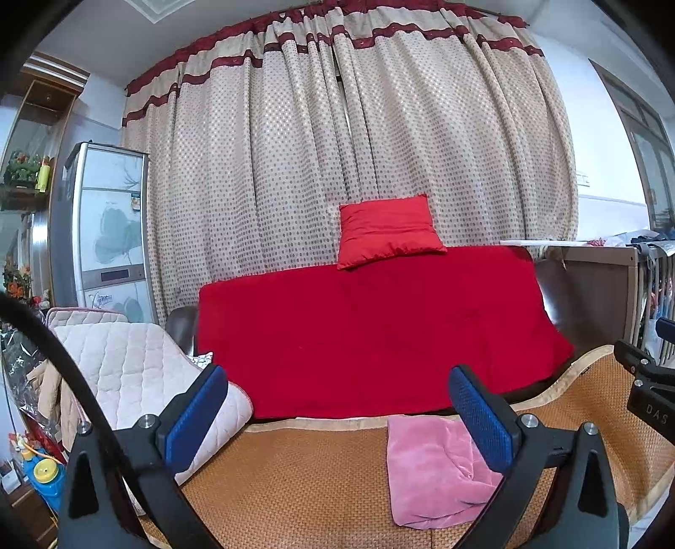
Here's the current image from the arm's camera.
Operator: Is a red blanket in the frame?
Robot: Yes.
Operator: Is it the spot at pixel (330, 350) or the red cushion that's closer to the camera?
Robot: spot at pixel (330, 350)
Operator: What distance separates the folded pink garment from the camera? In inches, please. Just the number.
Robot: 14.1
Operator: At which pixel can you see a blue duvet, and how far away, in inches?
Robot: No blue duvet in view.
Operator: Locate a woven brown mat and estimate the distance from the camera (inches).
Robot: (317, 477), 17.9 in
